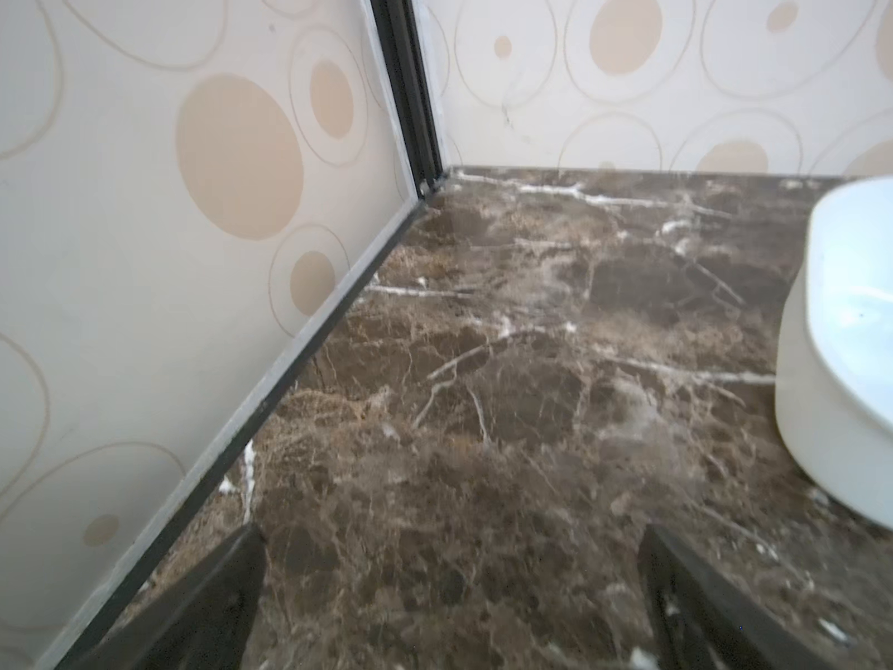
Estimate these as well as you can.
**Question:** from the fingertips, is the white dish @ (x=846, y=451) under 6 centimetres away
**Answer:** No

